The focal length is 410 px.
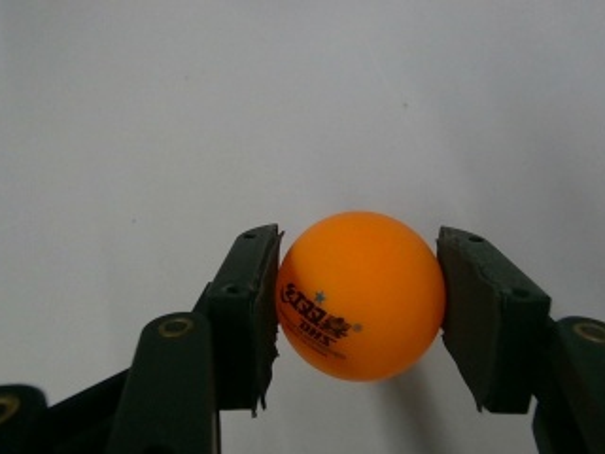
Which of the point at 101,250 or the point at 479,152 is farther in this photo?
the point at 101,250

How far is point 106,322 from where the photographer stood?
169 mm

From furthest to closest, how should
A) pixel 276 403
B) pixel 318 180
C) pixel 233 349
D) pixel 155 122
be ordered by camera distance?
pixel 155 122 > pixel 318 180 > pixel 276 403 > pixel 233 349

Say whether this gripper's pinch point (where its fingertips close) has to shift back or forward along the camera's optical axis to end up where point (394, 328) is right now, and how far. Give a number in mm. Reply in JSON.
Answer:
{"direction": "back", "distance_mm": 40}

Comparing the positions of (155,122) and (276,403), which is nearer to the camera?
(276,403)

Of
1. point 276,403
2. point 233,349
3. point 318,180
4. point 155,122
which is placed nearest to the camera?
point 233,349

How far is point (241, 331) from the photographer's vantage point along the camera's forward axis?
0.234 ft

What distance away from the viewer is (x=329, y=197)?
0.165 m

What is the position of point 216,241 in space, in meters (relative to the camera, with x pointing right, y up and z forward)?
(-0.035, -0.006, 0.169)

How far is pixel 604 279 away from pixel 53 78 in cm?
26.2

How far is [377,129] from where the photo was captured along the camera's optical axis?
0.169 metres

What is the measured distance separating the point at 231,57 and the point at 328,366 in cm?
16.6

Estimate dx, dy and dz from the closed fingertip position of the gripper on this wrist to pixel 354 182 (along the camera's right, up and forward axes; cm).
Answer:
(0.8, 2.4, 5.2)

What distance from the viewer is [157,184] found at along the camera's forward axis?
0.601 feet

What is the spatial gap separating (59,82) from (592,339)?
0.246 m

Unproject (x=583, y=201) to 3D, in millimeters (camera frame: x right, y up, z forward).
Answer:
(101, 9, 144)

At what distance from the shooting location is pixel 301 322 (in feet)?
0.244

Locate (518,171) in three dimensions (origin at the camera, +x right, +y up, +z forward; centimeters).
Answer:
(8.2, 2.1, 15.2)

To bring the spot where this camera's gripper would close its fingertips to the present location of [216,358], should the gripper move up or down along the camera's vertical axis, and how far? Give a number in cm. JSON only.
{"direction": "down", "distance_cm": 1.7}

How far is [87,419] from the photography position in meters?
0.062

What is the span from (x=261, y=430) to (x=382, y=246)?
99mm

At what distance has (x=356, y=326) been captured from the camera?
0.070m

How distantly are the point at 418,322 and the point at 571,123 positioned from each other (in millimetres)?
127

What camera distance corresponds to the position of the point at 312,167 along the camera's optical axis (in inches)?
6.70

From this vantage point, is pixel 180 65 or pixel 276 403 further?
pixel 180 65

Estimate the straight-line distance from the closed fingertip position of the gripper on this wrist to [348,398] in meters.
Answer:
0.060

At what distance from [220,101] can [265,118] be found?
0.025 metres
